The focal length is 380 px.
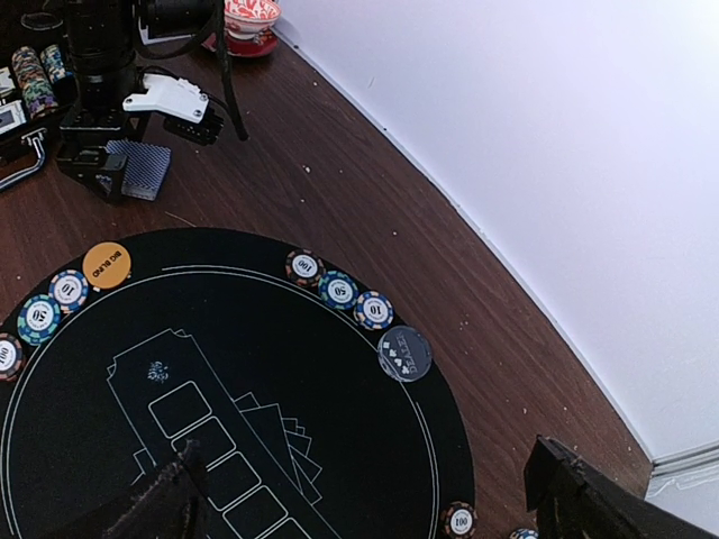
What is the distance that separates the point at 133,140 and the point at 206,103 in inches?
5.13

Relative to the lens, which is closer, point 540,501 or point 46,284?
point 540,501

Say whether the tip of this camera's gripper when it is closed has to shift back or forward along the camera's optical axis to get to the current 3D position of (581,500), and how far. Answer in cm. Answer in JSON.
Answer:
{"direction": "back", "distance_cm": 2.7}

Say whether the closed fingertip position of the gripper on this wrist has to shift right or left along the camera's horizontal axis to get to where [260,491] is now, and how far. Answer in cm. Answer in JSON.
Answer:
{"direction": "left", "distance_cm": 8.7}

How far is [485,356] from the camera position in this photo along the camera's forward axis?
0.44 meters

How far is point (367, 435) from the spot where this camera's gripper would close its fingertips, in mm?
259

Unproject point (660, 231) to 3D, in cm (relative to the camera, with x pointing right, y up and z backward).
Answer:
(38.1, 4.5, -38.9)

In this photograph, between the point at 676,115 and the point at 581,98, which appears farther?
the point at 581,98

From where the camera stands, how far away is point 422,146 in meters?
0.58

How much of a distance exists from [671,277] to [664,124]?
202 millimetres

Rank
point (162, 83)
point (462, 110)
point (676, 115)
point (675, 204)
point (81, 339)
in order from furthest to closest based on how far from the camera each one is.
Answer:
point (462, 110) → point (675, 204) → point (676, 115) → point (162, 83) → point (81, 339)

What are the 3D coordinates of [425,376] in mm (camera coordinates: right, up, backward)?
(64, -116, -388)

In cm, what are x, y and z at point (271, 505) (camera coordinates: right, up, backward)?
(-7.6, -19.5, -26.3)

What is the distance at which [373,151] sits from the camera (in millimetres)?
553

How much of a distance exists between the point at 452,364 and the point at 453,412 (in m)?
0.06

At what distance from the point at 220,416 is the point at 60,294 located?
181mm

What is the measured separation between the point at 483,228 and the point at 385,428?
13.84 inches

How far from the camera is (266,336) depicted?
34.0cm

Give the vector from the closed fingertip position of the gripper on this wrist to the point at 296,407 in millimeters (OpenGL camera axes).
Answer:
(-62, -69, -226)

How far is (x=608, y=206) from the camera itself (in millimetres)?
428

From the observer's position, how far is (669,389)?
444 mm

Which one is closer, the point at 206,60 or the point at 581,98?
the point at 581,98

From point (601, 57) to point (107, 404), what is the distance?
2.058 ft

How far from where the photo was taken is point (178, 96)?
0.943 feet

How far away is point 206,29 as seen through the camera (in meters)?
0.24

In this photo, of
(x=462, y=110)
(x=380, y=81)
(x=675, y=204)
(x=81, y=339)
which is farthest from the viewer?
(x=380, y=81)

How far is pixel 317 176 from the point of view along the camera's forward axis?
0.48 metres
